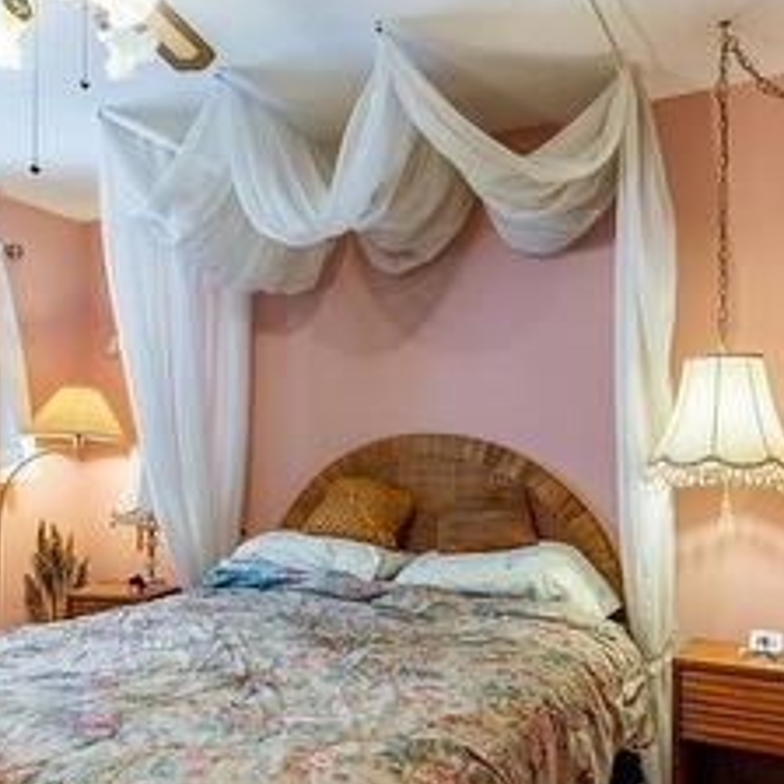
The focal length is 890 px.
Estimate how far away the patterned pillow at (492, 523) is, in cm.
317.0
